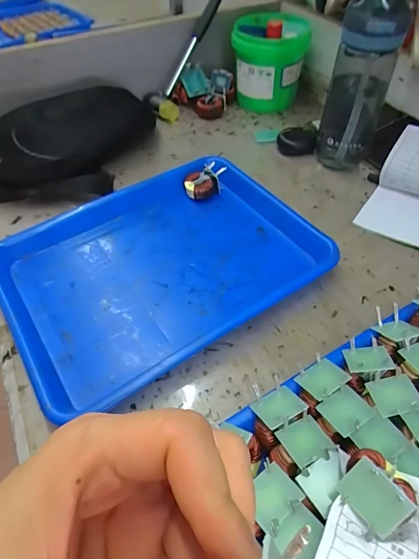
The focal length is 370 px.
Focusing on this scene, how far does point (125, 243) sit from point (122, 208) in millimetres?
55

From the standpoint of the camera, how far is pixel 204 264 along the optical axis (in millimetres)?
435

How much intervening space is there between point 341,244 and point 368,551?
1.028 feet

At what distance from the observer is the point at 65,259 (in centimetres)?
45.5

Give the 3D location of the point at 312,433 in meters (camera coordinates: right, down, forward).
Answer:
(0.075, 0.112, 0.274)

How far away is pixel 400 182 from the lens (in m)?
0.477

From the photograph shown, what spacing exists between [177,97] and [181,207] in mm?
283

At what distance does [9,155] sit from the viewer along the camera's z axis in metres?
0.532

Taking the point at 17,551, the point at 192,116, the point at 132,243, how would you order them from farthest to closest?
the point at 192,116
the point at 132,243
the point at 17,551

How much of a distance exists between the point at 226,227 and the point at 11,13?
1.177 m

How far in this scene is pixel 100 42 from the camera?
564mm

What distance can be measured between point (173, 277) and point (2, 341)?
18.7 cm

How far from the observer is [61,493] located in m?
0.104

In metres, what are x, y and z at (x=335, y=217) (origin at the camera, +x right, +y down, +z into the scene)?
(0.162, -0.079, 0.482)

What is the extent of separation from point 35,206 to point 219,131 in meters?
0.311

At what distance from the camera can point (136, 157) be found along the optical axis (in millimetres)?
575

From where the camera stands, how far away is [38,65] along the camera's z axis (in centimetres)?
57.2

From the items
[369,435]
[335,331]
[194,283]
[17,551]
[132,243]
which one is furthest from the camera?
[132,243]

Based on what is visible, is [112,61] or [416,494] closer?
[416,494]

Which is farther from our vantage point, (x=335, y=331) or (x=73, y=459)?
(x=335, y=331)

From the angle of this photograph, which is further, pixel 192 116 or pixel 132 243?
pixel 192 116

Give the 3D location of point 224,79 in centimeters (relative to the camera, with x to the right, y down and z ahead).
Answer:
(2.6, -34.7, 65.0)

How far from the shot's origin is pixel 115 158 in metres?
0.561
